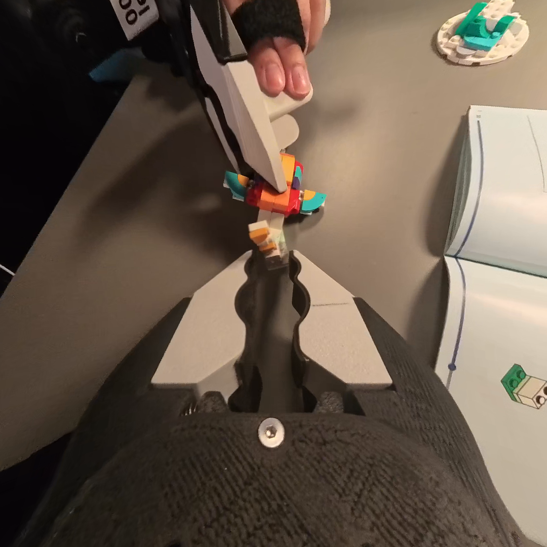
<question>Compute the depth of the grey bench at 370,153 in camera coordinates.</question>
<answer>175 millimetres</answer>
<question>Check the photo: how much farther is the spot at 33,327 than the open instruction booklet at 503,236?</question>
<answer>48 millimetres</answer>
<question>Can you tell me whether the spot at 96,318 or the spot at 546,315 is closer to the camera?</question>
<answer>The spot at 546,315</answer>
